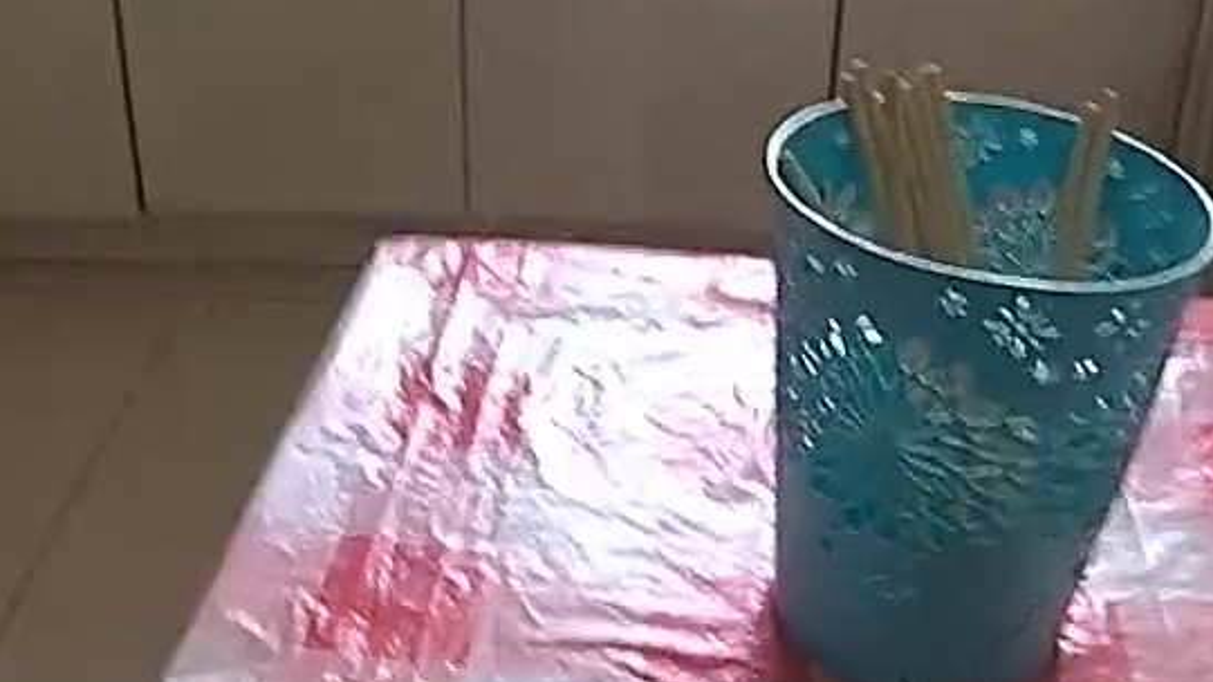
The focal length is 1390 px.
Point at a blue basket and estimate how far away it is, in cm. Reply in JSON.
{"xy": [960, 418], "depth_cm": 35.8}
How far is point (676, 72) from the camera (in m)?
1.35
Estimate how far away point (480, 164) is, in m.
1.42
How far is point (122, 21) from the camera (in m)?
1.32
